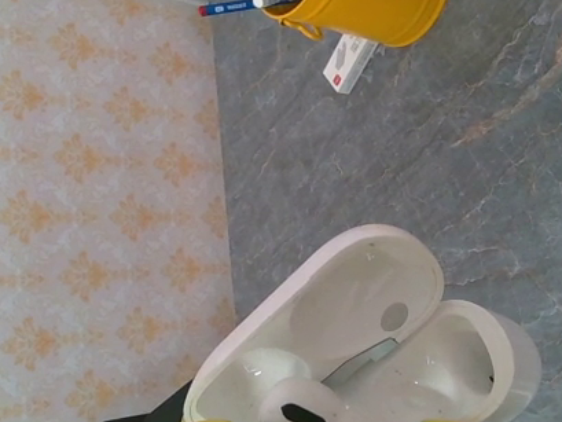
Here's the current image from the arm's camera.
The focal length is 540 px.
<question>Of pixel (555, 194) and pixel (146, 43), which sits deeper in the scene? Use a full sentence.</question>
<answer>Looking at pixel (555, 194) and pixel (146, 43), the one further back is pixel (146, 43).</answer>
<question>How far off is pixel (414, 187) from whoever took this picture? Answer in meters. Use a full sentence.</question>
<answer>The distance from the camera to pixel (414, 187) is 0.424 m.</answer>
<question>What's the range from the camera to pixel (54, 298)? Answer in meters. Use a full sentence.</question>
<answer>From the viewpoint of this photo, pixel (54, 298) is 0.638 m away.</answer>
